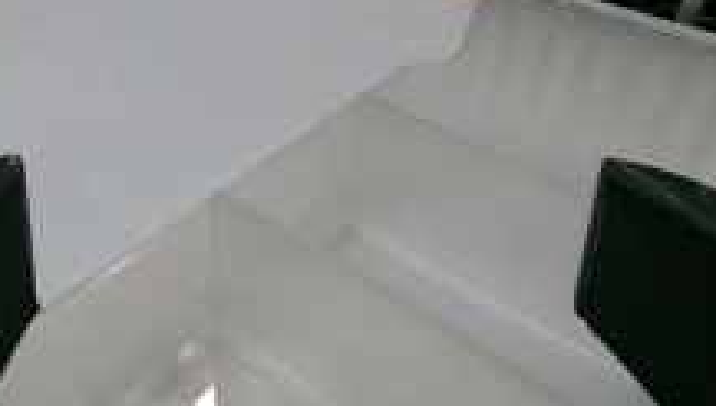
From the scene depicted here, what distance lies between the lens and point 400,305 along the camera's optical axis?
0.601 feet

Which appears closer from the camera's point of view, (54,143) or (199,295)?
(199,295)

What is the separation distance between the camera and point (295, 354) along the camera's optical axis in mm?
225

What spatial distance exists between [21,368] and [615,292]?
0.479 feet

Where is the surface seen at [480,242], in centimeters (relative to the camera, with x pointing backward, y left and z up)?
(-26.4, -4.2, -1.4)

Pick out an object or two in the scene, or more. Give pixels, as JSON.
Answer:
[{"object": "container", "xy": [536, 156]}]

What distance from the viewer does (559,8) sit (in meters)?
0.27

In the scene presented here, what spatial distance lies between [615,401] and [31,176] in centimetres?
24.2

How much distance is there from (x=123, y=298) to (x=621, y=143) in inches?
7.19

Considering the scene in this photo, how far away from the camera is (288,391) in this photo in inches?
9.15

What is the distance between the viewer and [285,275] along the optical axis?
0.20 m

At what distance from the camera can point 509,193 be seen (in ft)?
0.81

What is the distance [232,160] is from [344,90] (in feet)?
0.27

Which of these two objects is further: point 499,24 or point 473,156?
point 499,24

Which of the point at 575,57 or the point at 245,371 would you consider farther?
the point at 575,57

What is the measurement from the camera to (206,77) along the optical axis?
1.223 ft

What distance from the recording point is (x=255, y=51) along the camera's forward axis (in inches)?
15.63

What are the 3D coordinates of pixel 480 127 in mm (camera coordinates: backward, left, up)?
(-301, -48, 31)
